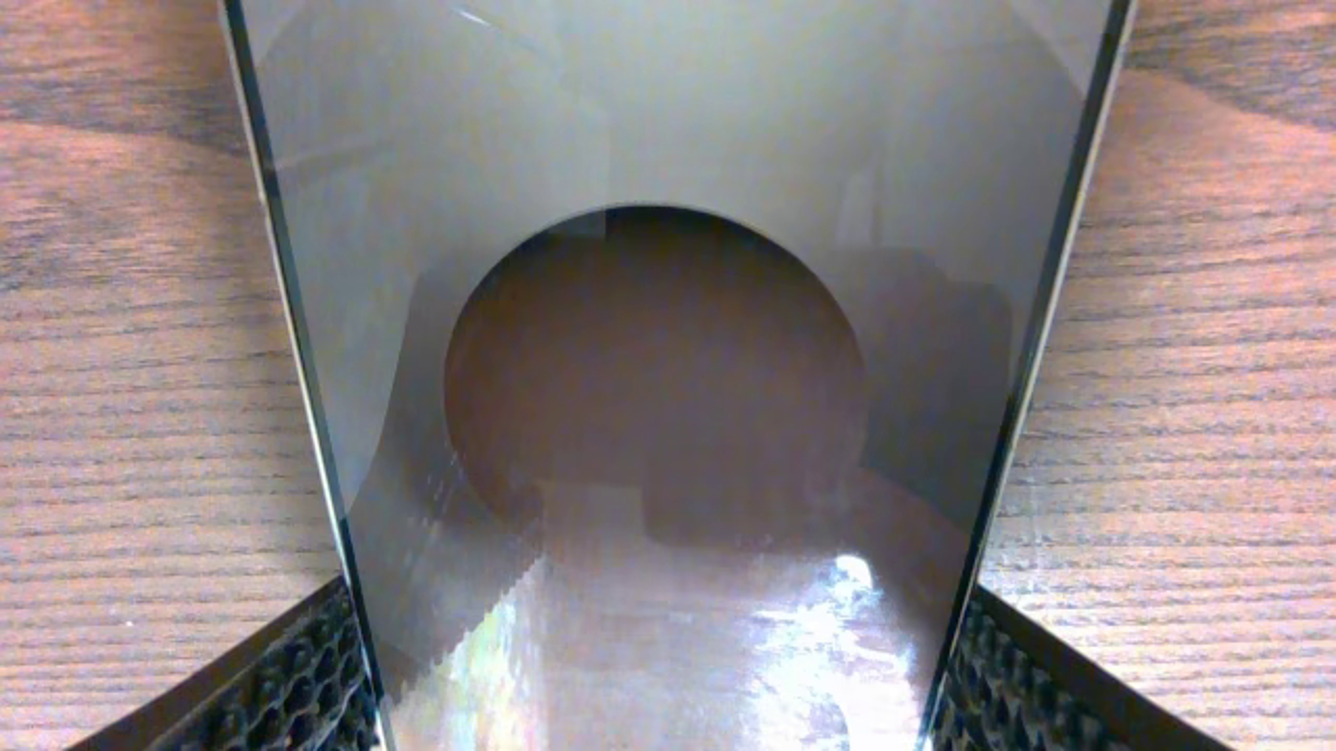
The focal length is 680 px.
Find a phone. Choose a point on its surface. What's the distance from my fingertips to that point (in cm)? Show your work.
Where the fingertips would meet: pixel (666, 616), depth ≈ 9.5 cm
Phone: pixel (671, 228), depth ≈ 7.0 cm
Ahead = object depth - fingertip depth = 7.0 - 9.5 = -2.5 cm
Right of the fingertips ≈ 0.1 cm
Down from the fingertips ≈ -4.9 cm
Straight-line distance = √(ahead² + right² + down²) = √((-2.5)² + 0.1² + (-4.9)²) = 5.5 cm
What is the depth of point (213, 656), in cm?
10.2
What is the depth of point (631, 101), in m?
0.07
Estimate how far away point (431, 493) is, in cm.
8.2
